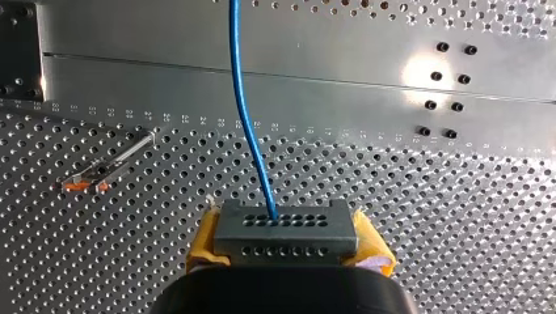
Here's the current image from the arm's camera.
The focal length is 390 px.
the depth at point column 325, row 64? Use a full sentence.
From the viewpoint of this photo, point column 325, row 64 is 0.419 metres away.
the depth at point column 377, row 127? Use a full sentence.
From the viewpoint of this photo, point column 377, row 127 is 0.441 metres away.
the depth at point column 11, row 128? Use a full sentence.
From the viewpoint of this photo, point column 11, row 128 is 0.436 metres away.
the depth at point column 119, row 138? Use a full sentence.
From the viewpoint of this photo, point column 119, row 138 is 0.441 metres away.
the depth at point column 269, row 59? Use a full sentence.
From the viewpoint of this photo, point column 269, row 59 is 0.417 metres away.
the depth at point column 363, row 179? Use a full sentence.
From the viewpoint of this photo, point column 363, row 179 is 0.461 metres away.
